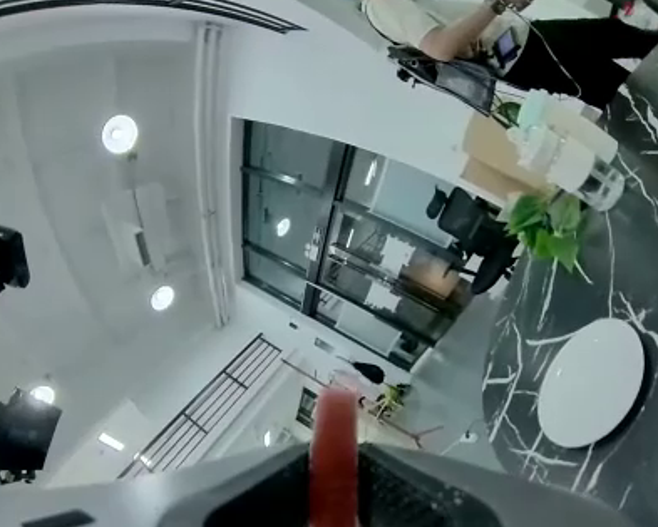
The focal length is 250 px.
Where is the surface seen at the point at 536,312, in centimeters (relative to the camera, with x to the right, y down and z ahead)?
(40.5, 7.6, 40.9)

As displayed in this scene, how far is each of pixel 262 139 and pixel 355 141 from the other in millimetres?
1970

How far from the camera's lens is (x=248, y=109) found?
12.483 feet

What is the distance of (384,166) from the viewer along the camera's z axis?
3528 mm

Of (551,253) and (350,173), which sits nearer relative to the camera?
(551,253)

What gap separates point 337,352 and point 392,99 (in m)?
4.422

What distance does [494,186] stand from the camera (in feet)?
8.469

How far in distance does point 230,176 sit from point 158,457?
5.625 m

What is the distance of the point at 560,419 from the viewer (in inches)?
7.66

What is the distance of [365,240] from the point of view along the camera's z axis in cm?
417.4

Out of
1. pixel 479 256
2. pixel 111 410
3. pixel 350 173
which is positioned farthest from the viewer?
pixel 111 410

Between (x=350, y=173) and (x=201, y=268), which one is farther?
(x=201, y=268)

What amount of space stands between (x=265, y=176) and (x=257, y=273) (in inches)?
91.51

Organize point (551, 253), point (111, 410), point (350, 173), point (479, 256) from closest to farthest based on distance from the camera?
point (551, 253)
point (479, 256)
point (350, 173)
point (111, 410)

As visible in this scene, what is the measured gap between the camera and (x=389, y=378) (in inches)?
185.43

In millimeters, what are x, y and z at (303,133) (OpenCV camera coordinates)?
(-386, -2059, 3932)

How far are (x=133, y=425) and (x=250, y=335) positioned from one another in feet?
12.605

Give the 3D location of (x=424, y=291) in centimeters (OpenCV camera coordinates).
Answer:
(155.2, 42.7, 398.0)

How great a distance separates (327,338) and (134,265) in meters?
4.037

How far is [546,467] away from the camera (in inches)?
6.66

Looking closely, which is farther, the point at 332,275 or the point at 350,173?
the point at 332,275

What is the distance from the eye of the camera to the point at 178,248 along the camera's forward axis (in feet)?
16.887

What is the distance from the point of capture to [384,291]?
4364 millimetres
